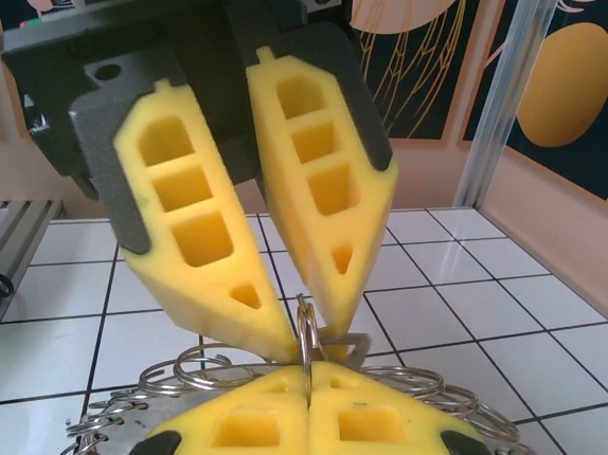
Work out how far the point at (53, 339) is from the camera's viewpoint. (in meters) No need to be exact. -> The distance between the lens and the point at (53, 339) is 0.41 m.
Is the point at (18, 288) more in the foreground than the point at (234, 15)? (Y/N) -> N
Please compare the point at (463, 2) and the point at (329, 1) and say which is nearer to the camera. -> Comparing the point at (463, 2) and the point at (329, 1), the smaller distance from the camera belongs to the point at (329, 1).
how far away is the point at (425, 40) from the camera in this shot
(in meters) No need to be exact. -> Along the camera's viewing axis, the point at (425, 40) is 0.66 m out.
